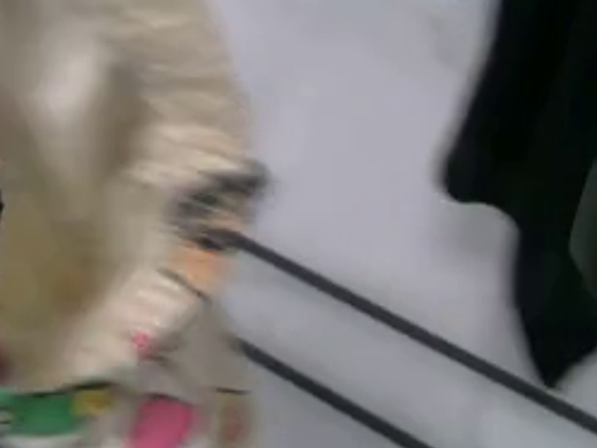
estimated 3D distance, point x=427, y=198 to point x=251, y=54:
0.43m
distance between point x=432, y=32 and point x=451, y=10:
0.07m
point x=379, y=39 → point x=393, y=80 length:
0.11m
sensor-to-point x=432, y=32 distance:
1.46m
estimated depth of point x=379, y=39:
1.45m
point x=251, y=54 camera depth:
1.42m
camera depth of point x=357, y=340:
1.11m
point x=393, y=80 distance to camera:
1.39m
